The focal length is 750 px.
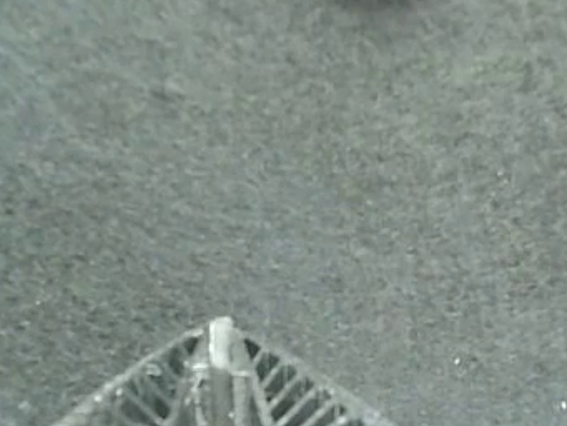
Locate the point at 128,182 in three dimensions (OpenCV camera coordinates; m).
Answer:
(-0.029, -0.006, 0.143)

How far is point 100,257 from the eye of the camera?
0.136 metres

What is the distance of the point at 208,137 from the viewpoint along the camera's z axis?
145mm

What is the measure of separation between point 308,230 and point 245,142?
2.1 cm

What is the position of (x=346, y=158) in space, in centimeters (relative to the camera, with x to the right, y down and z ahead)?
(1.2, -1.0, 14.6)

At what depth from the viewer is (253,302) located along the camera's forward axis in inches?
5.64

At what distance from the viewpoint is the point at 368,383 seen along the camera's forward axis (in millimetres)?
145

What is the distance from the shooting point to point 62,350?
0.133 meters

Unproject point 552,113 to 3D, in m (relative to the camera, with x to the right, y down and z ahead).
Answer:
(0.053, -0.019, 0.150)

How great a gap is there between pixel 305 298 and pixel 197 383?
3.5cm

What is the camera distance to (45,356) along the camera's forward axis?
0.133 m

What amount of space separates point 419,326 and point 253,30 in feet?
0.215

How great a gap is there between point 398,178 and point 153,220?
4.7 cm

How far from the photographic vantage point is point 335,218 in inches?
5.73

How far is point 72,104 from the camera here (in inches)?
5.65

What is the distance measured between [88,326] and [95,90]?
0.145ft

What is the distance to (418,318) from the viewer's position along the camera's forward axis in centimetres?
14.6

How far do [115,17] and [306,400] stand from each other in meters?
0.081
